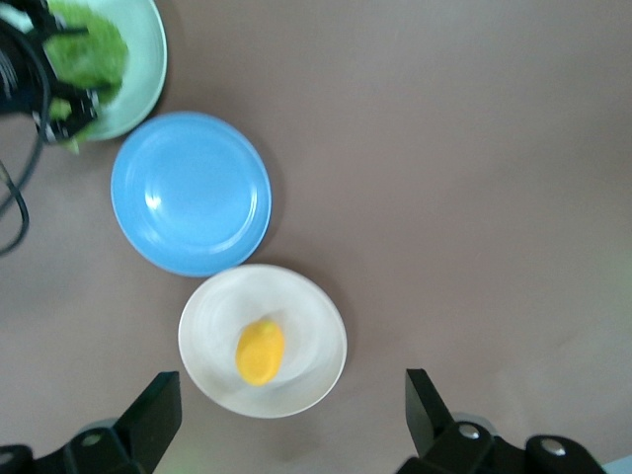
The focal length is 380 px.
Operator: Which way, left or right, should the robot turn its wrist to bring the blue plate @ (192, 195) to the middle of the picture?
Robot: left
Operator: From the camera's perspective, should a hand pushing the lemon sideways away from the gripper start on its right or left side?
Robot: right
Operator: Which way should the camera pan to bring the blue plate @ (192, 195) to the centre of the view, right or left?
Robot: left
